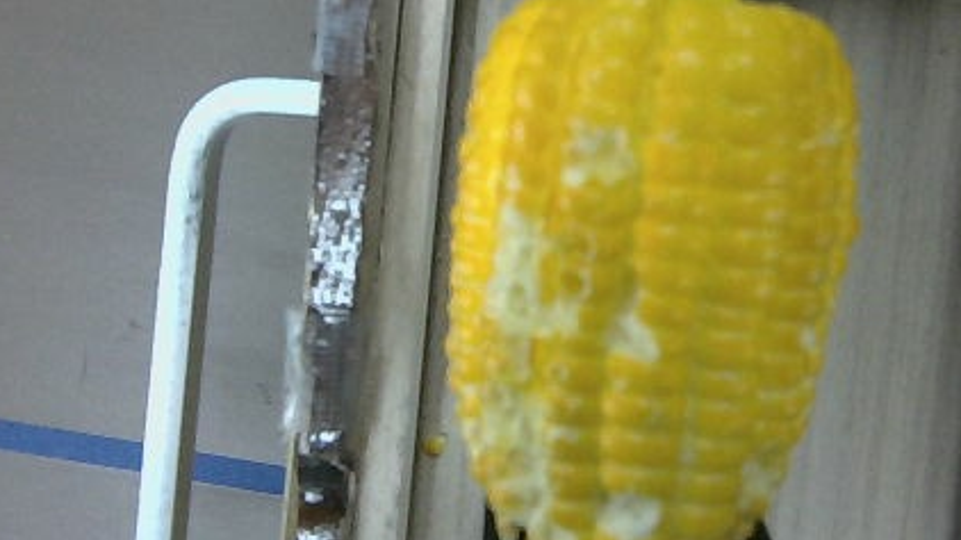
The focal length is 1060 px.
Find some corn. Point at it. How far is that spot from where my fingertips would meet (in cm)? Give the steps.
Where the fingertips would meet: at (611, 526), depth ≈ 16.0 cm
Corn: at (656, 153), depth ≈ 11.4 cm
Forward = object depth − fingertip depth = 11.4 − 16.0 = -4.6 cm
Right of the fingertips ≈ 0.1 cm
Down from the fingertips ≈ -5.7 cm
Straight-line distance = √(forward² + right² + down²) = √((-4.6)² + 0.1² + (-5.7)²) = 7.3 cm
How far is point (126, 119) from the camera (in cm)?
36.1
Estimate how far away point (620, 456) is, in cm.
11.8
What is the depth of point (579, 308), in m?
0.12
